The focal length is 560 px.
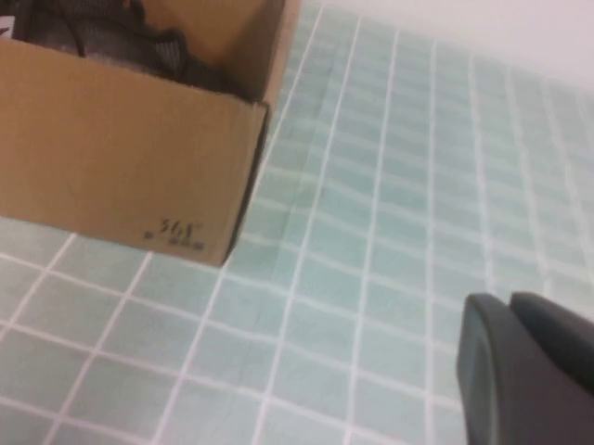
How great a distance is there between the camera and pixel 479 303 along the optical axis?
11.1 cm

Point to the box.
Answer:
[121, 158]

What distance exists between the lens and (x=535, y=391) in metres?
0.048

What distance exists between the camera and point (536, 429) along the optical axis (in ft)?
0.155

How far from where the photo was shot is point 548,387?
0.157 feet

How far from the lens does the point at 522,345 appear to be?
0.071 metres

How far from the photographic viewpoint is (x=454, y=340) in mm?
404
